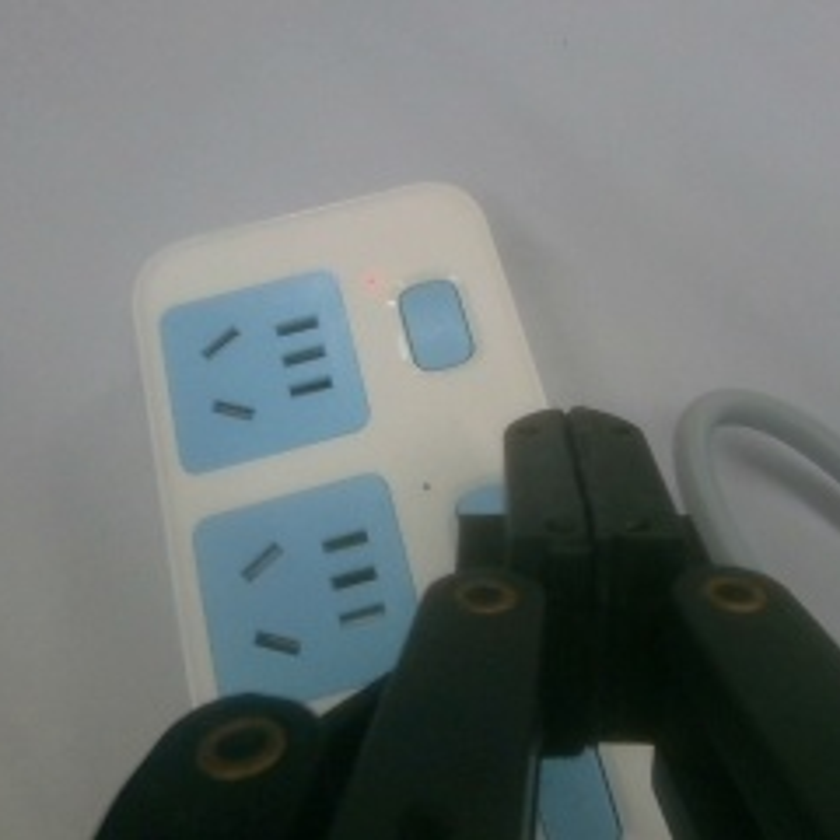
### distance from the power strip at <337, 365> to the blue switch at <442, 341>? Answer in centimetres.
About 2.0cm, straight-line.

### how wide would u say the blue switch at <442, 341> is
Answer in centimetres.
1.1cm

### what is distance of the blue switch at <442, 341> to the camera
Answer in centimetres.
I'd say 14.2cm.

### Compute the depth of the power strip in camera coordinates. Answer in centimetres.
About 14.0cm from the camera.

